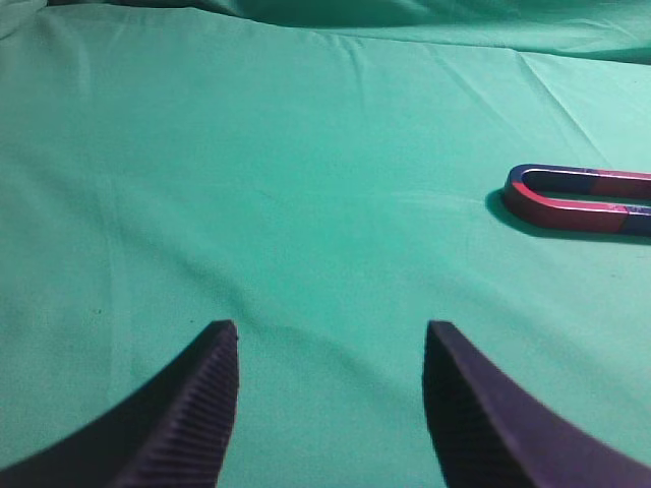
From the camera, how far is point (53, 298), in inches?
Estimated at 10 in.

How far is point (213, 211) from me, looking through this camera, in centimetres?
The camera is 31 cm from point (213, 211).

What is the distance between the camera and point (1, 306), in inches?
About 9 in from the camera.

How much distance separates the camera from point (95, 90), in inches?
I'd say 16 in.

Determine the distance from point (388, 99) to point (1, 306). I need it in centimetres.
It comes to 34 cm.

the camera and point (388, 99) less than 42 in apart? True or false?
true

